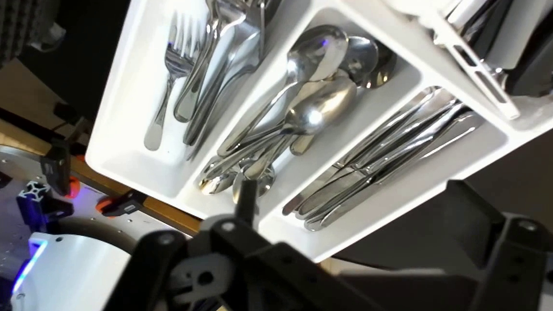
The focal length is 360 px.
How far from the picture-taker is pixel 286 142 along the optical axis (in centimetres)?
34.9

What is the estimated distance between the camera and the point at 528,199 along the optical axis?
36.8 cm

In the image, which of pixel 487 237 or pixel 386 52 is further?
pixel 386 52

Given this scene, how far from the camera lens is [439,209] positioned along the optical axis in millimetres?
401

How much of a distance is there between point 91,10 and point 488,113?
1.034ft

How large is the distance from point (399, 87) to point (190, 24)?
0.165m

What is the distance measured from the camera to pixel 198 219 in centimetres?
51.9

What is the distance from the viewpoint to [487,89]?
25.1 centimetres

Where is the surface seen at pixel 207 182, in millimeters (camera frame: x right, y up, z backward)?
(-75, -29, -388)

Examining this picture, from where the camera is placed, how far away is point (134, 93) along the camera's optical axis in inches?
12.71

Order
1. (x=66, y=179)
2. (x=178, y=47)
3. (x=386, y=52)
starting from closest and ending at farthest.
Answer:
(x=386, y=52), (x=178, y=47), (x=66, y=179)

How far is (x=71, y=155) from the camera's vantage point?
1.410 ft

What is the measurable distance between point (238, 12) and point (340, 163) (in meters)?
0.172

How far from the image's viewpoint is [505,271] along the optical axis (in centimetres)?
8.5

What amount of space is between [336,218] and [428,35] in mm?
240

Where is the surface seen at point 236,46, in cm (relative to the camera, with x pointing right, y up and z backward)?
(-3.1, 8.6, -28.3)

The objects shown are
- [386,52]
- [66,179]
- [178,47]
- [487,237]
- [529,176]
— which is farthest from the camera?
[66,179]

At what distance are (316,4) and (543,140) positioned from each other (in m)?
0.250

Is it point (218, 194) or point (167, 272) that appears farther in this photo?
point (218, 194)

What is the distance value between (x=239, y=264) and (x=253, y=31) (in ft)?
0.691

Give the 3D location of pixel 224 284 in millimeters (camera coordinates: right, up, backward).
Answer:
(-17, -42, -117)

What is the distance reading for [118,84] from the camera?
0.287m

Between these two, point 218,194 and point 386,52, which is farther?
point 218,194
